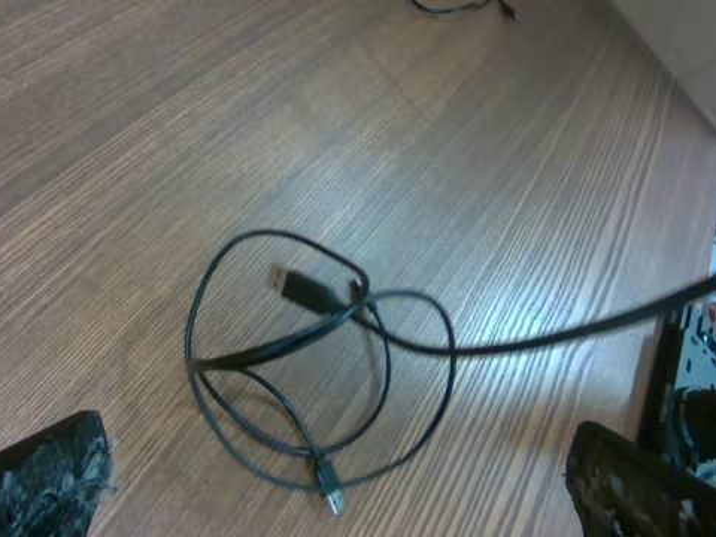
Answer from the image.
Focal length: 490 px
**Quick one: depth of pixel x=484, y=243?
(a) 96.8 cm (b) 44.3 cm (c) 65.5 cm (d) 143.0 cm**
(b) 44.3 cm

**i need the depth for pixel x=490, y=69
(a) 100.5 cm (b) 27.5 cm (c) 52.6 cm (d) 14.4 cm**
(c) 52.6 cm

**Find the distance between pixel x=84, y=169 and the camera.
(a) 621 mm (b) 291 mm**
(b) 291 mm

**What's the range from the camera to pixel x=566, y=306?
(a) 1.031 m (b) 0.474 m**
(b) 0.474 m

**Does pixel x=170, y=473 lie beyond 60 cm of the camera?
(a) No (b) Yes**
(a) No

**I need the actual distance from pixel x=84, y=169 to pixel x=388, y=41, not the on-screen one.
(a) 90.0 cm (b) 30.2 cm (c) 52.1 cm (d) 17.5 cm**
(b) 30.2 cm

